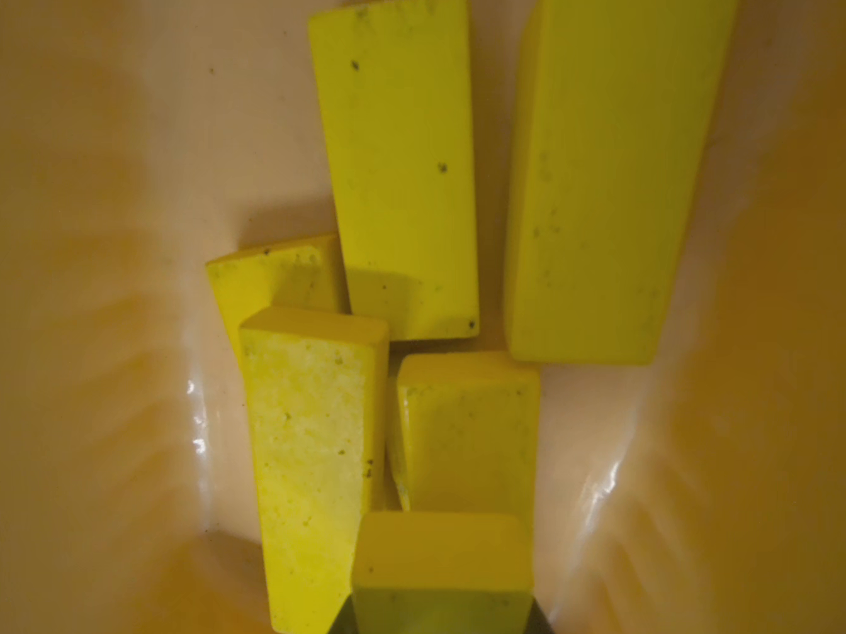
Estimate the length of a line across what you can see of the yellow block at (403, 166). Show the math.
Actual size ≈ 2.9 cm
Edges: (330, 171), (472, 163)
Size in pixels = √((472 - 330)² + (171 - 163)²) = 142 px
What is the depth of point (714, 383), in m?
0.100
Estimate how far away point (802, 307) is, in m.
0.080
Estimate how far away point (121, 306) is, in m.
0.106
